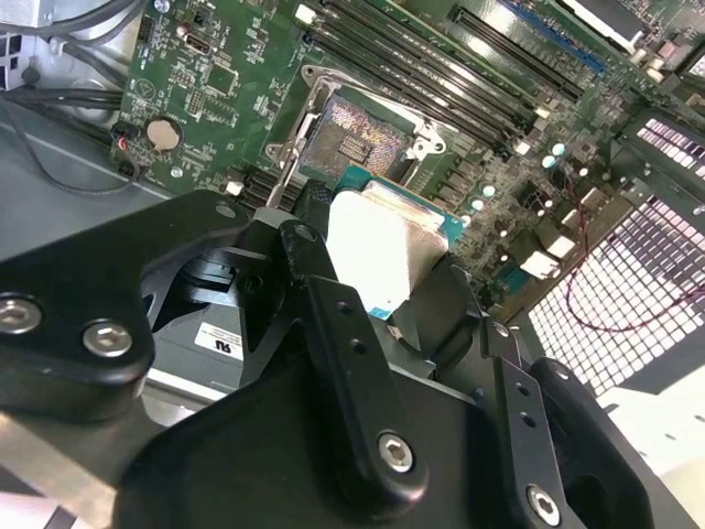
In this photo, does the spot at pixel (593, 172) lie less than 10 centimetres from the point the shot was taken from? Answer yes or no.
No.
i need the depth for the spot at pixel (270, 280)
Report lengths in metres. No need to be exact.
It's roughly 0.11 metres from the lens.
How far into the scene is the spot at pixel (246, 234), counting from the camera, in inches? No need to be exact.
Depth: 4 inches.
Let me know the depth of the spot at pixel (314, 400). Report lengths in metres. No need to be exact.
Approximately 0.07 metres.
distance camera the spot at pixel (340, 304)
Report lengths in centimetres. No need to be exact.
Estimated at 9 centimetres.
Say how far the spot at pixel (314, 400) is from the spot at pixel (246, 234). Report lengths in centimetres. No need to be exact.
It comes to 5 centimetres.
